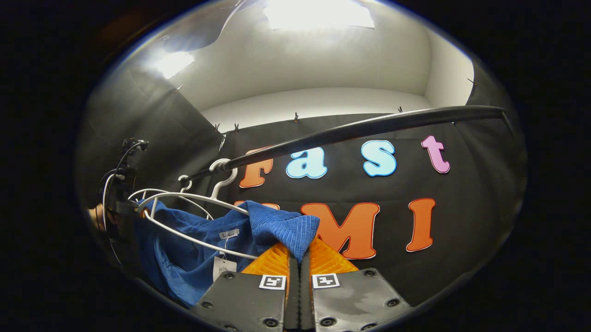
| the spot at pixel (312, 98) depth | 57.5 inches |
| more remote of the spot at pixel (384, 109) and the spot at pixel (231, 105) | the spot at pixel (231, 105) |
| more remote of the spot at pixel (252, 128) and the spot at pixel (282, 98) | the spot at pixel (282, 98) |
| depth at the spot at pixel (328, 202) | 27.0 inches |
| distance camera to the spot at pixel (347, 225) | 23.7 inches |
